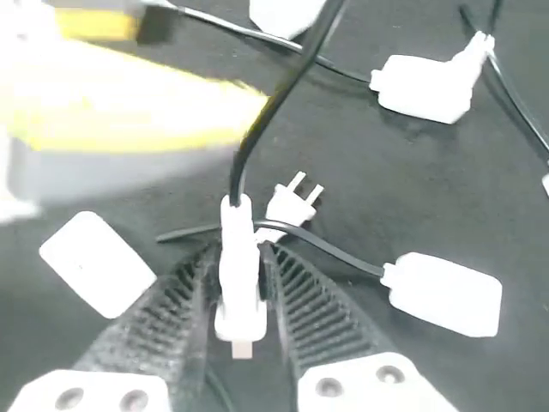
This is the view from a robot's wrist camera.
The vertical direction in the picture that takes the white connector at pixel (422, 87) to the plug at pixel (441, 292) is down.
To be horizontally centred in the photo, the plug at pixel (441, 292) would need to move left.
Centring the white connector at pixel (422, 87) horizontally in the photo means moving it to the left.
